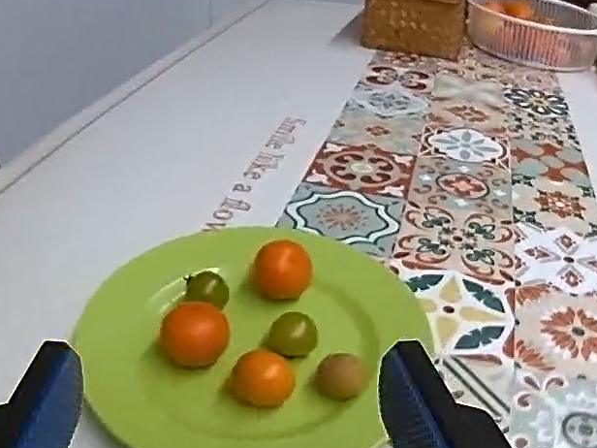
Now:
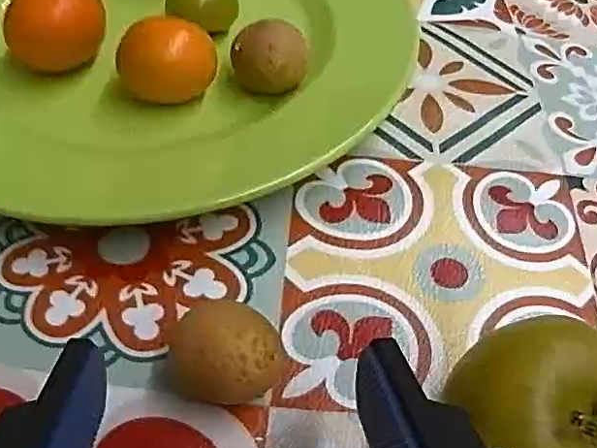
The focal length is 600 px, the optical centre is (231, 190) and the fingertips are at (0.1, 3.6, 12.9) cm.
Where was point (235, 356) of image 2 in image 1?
out of view
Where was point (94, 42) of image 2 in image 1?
[218, 352]
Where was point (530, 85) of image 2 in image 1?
[508, 412]
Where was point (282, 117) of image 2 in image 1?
[327, 430]
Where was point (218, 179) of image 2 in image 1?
out of view
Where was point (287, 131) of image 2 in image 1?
[328, 439]
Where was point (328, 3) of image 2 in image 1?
[379, 341]
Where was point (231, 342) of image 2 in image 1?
out of view
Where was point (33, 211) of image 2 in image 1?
out of view
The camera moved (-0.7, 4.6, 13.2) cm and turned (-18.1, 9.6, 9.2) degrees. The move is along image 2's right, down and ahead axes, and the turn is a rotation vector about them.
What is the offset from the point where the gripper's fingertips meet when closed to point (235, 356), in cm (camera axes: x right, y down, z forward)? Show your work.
Match in image 1: out of view, so can't triangulate
Depth by eye ~ 13.5 cm
Right of the camera = (x - centre x) * depth / focal length = (235 - 231) * 13.5 / 600 = 0.1 cm
Down from the camera = (y - centre y) * depth / focal length = (356 - 190) * 13.5 / 600 = 3.7 cm
Offset = (right, down, depth) - fingertips = (0.1, 3.7, 13.5) - (0.1, 3.6, 12.9) = (0.0, 0.1, 0.6) cm
Would the fingertips close on that exact spot? maybe
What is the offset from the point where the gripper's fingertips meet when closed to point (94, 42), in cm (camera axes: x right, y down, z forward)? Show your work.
Match in image 1: (218, 352)
Lens distortion: too large to triangulate
Depth by eye ~ 22.1 cm
Right of the camera ~ -5.3 cm
Down from the camera ~ -5.7 cm
Offset = (right, down, depth) - fingertips = (-5.3, -5.7, 22.1) - (0.1, 3.6, 12.9) = (-5.4, -9.3, 9.2) cm
Would the fingertips close on that exact spot? no
